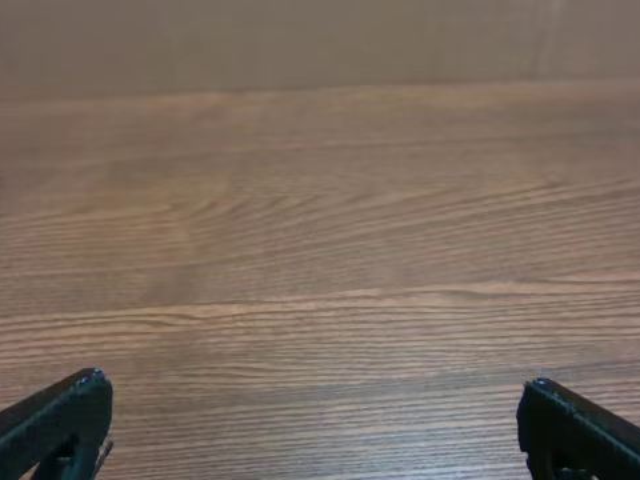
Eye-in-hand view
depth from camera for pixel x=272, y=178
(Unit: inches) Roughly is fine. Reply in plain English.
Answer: Close to 17in.
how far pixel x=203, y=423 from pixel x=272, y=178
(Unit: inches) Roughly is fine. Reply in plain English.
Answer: Best guess: 10in.
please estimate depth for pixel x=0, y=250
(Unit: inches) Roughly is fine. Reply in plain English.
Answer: It's about 14in away.
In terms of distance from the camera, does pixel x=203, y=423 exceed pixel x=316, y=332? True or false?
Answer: false
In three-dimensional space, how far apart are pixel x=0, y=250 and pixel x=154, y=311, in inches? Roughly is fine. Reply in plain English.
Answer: Somewhere around 6in.
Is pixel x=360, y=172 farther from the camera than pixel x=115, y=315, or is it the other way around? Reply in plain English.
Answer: That's pixel x=360, y=172.
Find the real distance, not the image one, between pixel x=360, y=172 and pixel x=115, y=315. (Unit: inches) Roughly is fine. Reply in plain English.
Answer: I get 10in.
